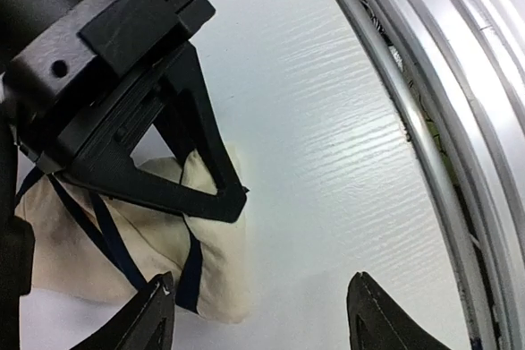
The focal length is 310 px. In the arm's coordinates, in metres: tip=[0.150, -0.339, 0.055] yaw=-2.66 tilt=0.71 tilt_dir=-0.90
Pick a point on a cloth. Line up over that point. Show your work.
Cloth: pixel (70, 265)
Spot straight below the gripper: (277, 265)
Gap right in the image ≈ -0.126 m
Gap up in the image ≈ -0.013 m
Image right, in the arm's axes = (cos(yaw), sin(yaw)) = (cos(-2.66), sin(-2.66)) = (-0.886, -0.463)
Image up, in the arm's axes = (-sin(yaw), cos(yaw)) = (0.463, -0.886)
Move = gap right * image right + gap up * image up = -0.126 * (-0.886, -0.463) + (-0.013) * (0.463, -0.886) = (0.106, 0.070) m
Goal = tip + move = (0.150, -0.339) + (0.106, 0.070) = (0.256, -0.269) m
Distance to move = sqrt(0.106^2 + 0.070^2) = 0.127 m
Lined up before moving (within 0.02 m)? 0.127 >= 0.02, so no
